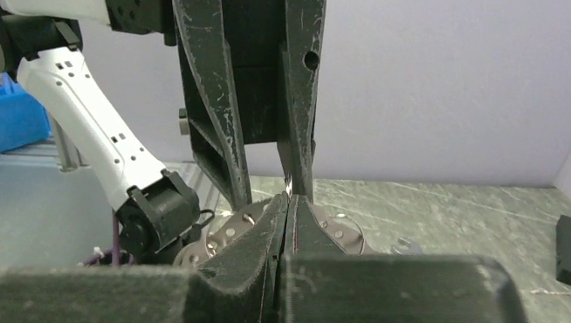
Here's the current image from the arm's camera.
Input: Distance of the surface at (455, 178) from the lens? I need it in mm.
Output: Approximately 794 mm.
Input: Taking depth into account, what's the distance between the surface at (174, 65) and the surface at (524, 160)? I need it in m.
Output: Approximately 0.729 m.
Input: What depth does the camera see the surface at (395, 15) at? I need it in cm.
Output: Approximately 62.4 cm.
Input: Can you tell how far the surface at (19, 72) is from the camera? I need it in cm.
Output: Approximately 43.5 cm.
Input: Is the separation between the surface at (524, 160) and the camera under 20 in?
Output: No.
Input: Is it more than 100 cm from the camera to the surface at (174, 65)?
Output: No.
